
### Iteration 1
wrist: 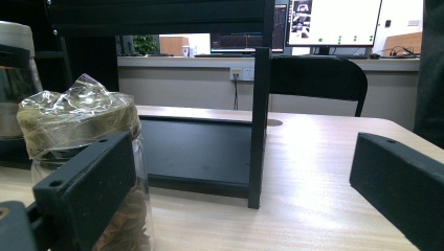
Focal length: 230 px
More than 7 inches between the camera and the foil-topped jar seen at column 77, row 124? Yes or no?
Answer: no

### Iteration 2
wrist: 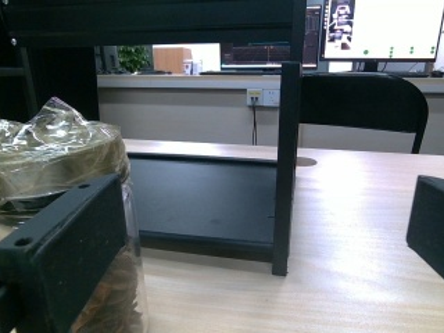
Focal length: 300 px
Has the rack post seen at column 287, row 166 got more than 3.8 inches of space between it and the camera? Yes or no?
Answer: yes

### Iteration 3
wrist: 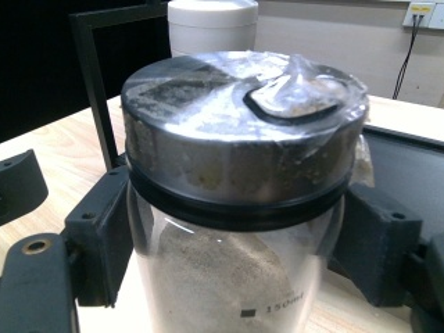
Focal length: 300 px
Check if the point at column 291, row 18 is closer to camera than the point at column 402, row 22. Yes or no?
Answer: no
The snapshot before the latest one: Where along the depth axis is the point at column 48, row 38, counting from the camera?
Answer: 17.7 inches
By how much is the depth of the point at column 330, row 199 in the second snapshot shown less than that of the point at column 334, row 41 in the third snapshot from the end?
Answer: 50.8 inches

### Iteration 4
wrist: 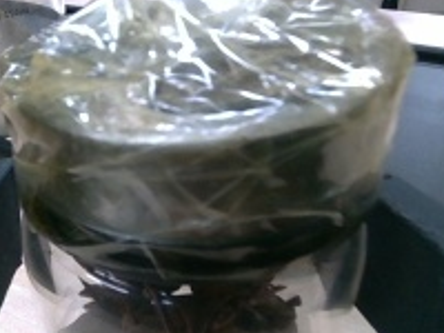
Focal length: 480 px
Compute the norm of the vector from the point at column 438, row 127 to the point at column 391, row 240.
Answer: 7.8 inches
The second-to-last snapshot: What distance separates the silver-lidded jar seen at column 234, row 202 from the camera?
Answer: 2.2 inches
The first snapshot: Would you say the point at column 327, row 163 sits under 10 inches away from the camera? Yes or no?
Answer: no

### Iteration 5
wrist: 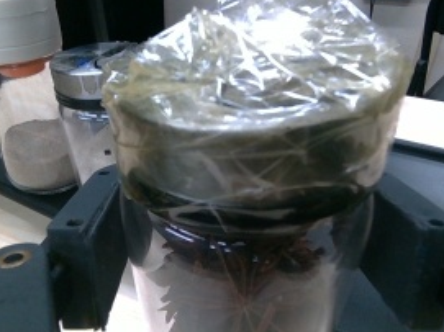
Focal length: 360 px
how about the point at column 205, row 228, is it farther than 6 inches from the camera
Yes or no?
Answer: no
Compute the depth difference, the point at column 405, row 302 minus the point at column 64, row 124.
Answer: -4.9 inches
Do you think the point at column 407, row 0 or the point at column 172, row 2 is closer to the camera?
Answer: the point at column 407, row 0

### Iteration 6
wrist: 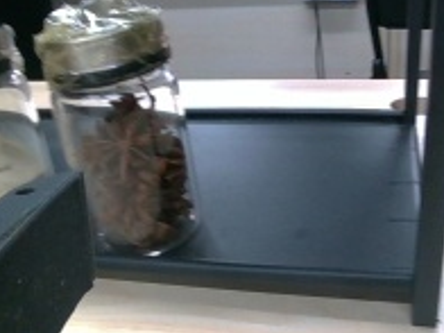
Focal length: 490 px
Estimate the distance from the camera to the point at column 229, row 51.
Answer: 68.5 inches
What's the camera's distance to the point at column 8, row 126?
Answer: 11.7 inches
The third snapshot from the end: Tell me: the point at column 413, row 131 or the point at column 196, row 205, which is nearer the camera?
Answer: the point at column 196, row 205
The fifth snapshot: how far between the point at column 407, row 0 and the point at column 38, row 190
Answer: 58.5 inches
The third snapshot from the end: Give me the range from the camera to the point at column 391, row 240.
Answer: 3.2 inches
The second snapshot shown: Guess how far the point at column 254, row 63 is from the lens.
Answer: 75.3 inches
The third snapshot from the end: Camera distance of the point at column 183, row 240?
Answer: 2.4 inches
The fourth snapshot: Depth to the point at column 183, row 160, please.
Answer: 2.2 inches
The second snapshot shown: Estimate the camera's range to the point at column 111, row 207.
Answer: 3.5 inches
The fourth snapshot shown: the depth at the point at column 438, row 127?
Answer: 10.3 inches
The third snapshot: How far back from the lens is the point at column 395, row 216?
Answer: 2.8 inches
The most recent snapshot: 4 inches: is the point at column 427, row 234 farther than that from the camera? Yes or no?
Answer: yes
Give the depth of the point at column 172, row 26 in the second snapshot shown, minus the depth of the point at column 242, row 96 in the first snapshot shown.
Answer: -52.1 inches
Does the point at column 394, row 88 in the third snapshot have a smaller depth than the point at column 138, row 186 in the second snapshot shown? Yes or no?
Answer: no
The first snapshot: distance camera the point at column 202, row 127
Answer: 18.1 inches
